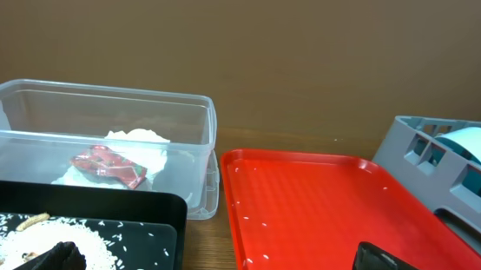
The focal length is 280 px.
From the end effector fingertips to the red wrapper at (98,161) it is 0.26 meters.
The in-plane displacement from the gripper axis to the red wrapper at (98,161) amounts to 0.14 meters left and 0.07 meters down.
